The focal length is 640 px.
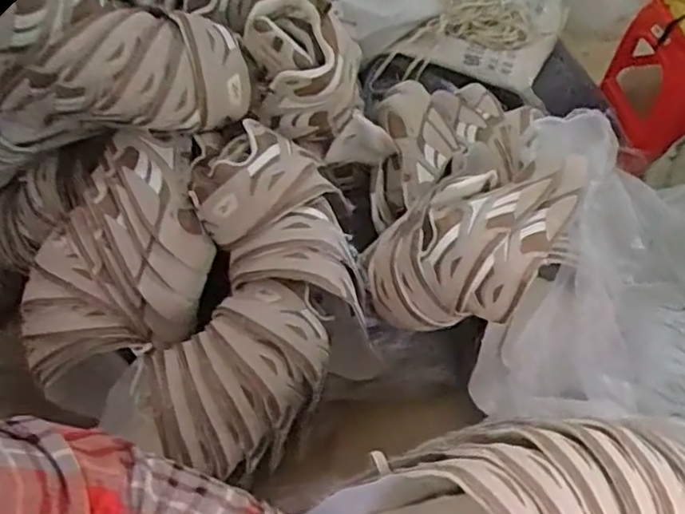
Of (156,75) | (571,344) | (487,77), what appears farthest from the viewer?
(487,77)

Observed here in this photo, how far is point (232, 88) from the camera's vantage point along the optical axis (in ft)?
2.669

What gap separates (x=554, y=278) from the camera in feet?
2.924

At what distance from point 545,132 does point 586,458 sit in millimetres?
559

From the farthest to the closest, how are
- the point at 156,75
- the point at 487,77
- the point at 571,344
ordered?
1. the point at 487,77
2. the point at 571,344
3. the point at 156,75

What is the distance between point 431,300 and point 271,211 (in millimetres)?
225

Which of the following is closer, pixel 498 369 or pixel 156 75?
pixel 156 75

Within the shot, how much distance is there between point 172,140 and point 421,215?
0.332 metres

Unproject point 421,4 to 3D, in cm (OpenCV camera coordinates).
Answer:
(15.5, -49.9, 125.8)

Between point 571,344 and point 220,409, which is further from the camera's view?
point 571,344

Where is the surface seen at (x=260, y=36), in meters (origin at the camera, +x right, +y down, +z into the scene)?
(-0.100, -0.271, 0.782)

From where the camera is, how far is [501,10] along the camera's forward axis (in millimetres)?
1203

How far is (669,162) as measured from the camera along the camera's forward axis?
1.170 metres

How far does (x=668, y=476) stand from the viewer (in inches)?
19.07

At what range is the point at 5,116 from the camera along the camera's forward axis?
866mm

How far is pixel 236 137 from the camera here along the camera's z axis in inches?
30.90

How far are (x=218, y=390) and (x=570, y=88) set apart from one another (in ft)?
3.201

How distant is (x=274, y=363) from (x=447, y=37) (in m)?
0.800

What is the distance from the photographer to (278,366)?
755 millimetres

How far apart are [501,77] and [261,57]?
0.553 meters

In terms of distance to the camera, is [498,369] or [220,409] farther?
[498,369]

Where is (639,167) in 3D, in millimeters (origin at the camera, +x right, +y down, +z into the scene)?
(560, -169, 1200)

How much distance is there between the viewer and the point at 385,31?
125.8 centimetres
